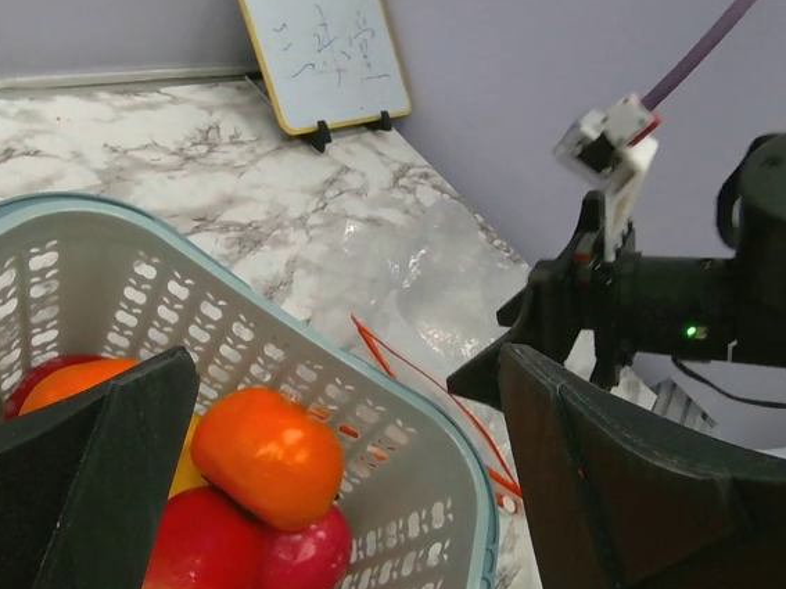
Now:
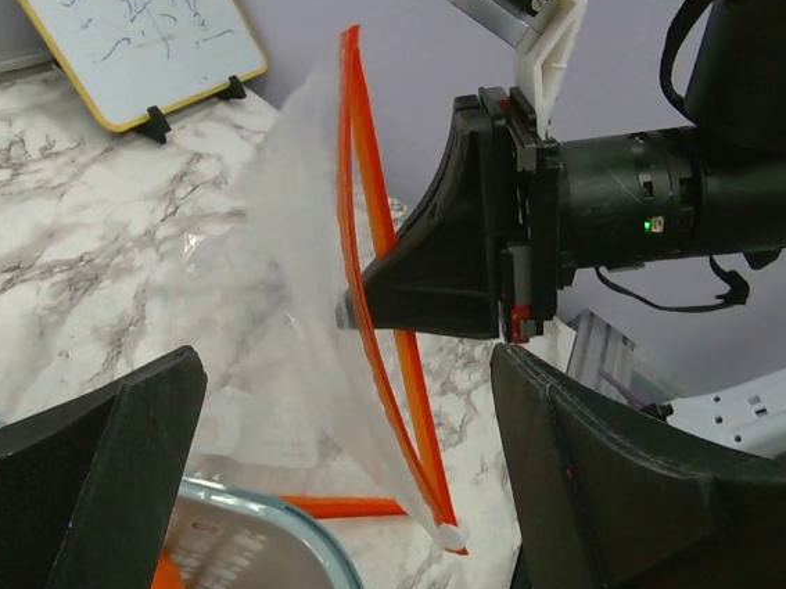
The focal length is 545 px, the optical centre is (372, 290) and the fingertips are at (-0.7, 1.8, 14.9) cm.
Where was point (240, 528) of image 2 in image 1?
[395, 418]
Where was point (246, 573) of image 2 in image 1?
[380, 470]
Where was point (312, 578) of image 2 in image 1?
[449, 468]
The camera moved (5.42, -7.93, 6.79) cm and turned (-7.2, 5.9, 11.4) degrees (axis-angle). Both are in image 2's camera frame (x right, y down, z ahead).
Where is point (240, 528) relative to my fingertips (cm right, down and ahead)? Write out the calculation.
Match in image 1: (395, 418)
Lens distortion: small
Without the rotation = (395, 418) rotated by (7.2, -5.9, -11.4) degrees = (357, 346)
Parallax in y = 346 − 528 = -182 px
Pixels from centre = 346 − 290 = 56 px
Depth = (focal length × move down − pixels from centre × move ahead) / parallax = (545 × (-7.93) − 56 × 6.79) / (-182) = (-4321.85 − 380.24) / (-182) = -4702.09 / (-182) = 25.8 cm
Right of the camera = (x − centre x) × depth / focal length = (240 − 372) × 25.8 / 545 = -6.2 cm
Down from the camera = (y − centre y) × depth / focal length = (528 − 290) × 25.8 / 545 = 11.3 cm
From the fingertips = (right, down, depth) − fingertips = (-6.2, 11.3, 25.8) − (-0.7, 1.8, 14.9) = (-5.5, 9.5, 10.9) cm
Between the fingers? no
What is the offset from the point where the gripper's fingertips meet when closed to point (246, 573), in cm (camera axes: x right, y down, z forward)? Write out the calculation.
Match in image 1: (380, 470)
Lens distortion: small
Without the rotation = (380, 470) rotated by (7.2, -5.9, -11.4) degrees = (352, 398)
Parallax in y = 398 − 573 = -175 px
Pixels from centre = 398 − 290 = 108 px
Depth = (focal length × move down − pixels from centre × move ahead) / parallax = (545 × (-7.93) − 108 × 6.79) / (-175) = (-4321.85 − 733.32) / (-175) = -5055.17 / (-175) = 28.9 cm
Right of the camera ≈ -6.8 cm
Down from the camera ≈ 15.2 cm
From the fingertips = (right, down, depth) − fingertips = (-6.8, 15.2, 28.9) − (-0.7, 1.8, 14.9) = (-6.1, 13.4, 14.0) cm
Between the fingers? no
